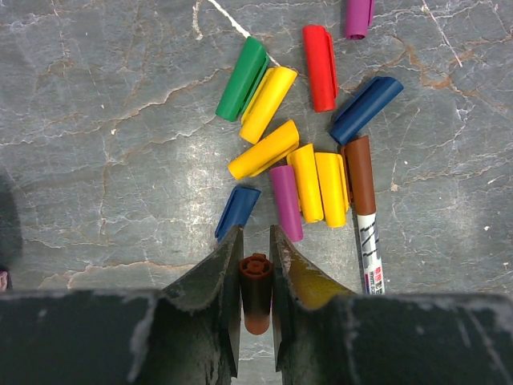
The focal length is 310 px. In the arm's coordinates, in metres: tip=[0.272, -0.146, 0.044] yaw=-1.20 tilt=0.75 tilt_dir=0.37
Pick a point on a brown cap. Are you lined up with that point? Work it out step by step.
Brown cap: pixel (357, 150)
Where the gripper would land if lowered vertically: (256, 232)
Gap right in the image: about 0.053 m
Gap up in the image: about 0.039 m
Image right, in the arm's axes = (cos(yaw), sin(yaw)) = (cos(-1.20), sin(-1.20)) = (0.362, -0.932)
Image up, in the arm's axes = (-sin(yaw), cos(yaw)) = (0.932, 0.362)
Move = gap right * image right + gap up * image up = 0.053 * (0.362, -0.932) + 0.039 * (0.932, 0.362) = (0.056, -0.035) m
New position = tip + move = (0.272, -0.146) + (0.056, -0.035) = (0.328, -0.181) m
Distance to move = sqrt(0.056^2 + (-0.035)^2) = 0.066 m
Lined up (within 0.02 m)? 0.066 >= 0.02, so no
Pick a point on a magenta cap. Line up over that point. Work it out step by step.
Magenta cap: pixel (282, 176)
Where the gripper would land if lowered vertically: (256, 232)
Gap right in the image: about 0.014 m
Gap up in the image: about 0.026 m
Image right, in the arm's axes = (cos(yaw), sin(yaw)) = (cos(-1.20), sin(-1.20)) = (0.362, -0.932)
Image up, in the arm's axes = (-sin(yaw), cos(yaw)) = (0.932, 0.362)
Move = gap right * image right + gap up * image up = 0.014 * (0.362, -0.932) + 0.026 * (0.932, 0.362) = (0.029, -0.004) m
New position = tip + move = (0.272, -0.146) + (0.029, -0.004) = (0.301, -0.150) m
Distance to move = sqrt(0.029^2 + (-0.004)^2) = 0.029 m
Lined up before the move (within 0.02 m)? 0.029 >= 0.02, so no
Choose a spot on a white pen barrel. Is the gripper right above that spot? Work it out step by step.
White pen barrel: pixel (367, 228)
Where the gripper would land if lowered vertically: (256, 232)
Gap right in the image: about 0.061 m
Gap up in the image: about -0.004 m
Image right, in the arm's axes = (cos(yaw), sin(yaw)) = (cos(-1.20), sin(-1.20)) = (0.362, -0.932)
Image up, in the arm's axes = (-sin(yaw), cos(yaw)) = (0.932, 0.362)
Move = gap right * image right + gap up * image up = 0.061 * (0.362, -0.932) + (-0.004) * (0.932, 0.362) = (0.018, -0.058) m
New position = tip + move = (0.272, -0.146) + (0.018, -0.058) = (0.290, -0.204) m
Distance to move = sqrt(0.018^2 + (-0.058)^2) = 0.061 m
Lined up (within 0.02 m)? 0.061 >= 0.02, so no
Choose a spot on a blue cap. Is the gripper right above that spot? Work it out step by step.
Blue cap: pixel (381, 90)
Where the gripper would land if lowered vertically: (256, 232)
Gap right in the image: about 0.064 m
Gap up in the image: about 0.068 m
Image right, in the arm's axes = (cos(yaw), sin(yaw)) = (cos(-1.20), sin(-1.20)) = (0.362, -0.932)
Image up, in the arm's axes = (-sin(yaw), cos(yaw)) = (0.932, 0.362)
Move = gap right * image right + gap up * image up = 0.064 * (0.362, -0.932) + 0.068 * (0.932, 0.362) = (0.087, -0.035) m
New position = tip + move = (0.272, -0.146) + (0.087, -0.035) = (0.359, -0.181) m
Distance to move = sqrt(0.087^2 + (-0.035)^2) = 0.094 m
Lined up (within 0.02 m)? 0.094 >= 0.02, so no
